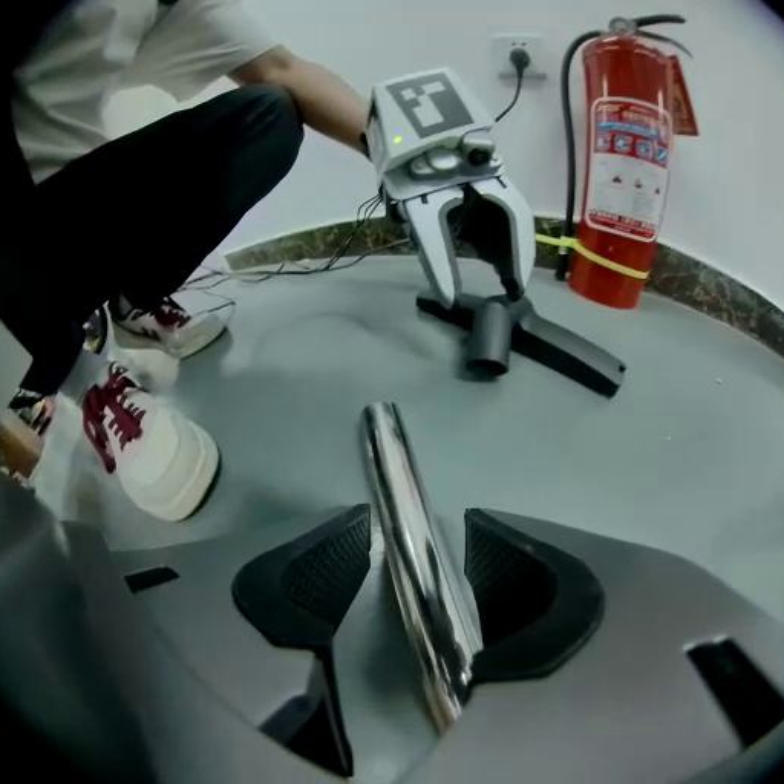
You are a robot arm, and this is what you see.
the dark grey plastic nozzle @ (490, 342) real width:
0.038 meters.
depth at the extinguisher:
0.257 meters.
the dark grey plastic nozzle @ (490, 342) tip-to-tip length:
0.079 meters.
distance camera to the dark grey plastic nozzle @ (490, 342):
0.194 meters.
